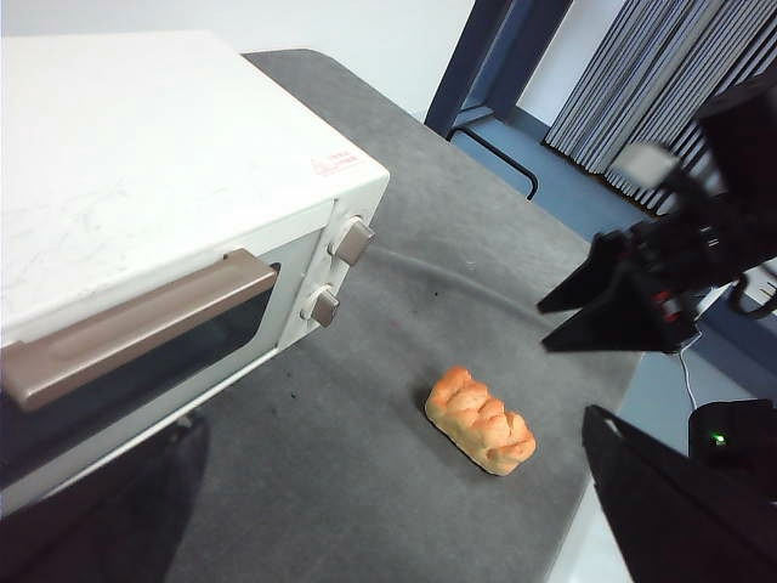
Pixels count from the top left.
Prompt: Can you tell whether the orange bread seen at (480, 420) is broader than 1 inch? Yes or no?
Response: Yes

Prompt: Work out how far the oven seen at (159, 182) is from the orange bread seen at (480, 420). A rough figure will do. Reply in plain English.
Response: That's roughly 13 inches.

Prompt: How long is it, the orange bread seen at (480, 420)? A rough figure will do. Reply in plain English.
Response: That's around 4 inches.

Prompt: For this photo, is the orange bread seen at (480, 420) or the oven seen at (159, 182) closer to the camera? Reply in plain English.
Response: Going with the oven.

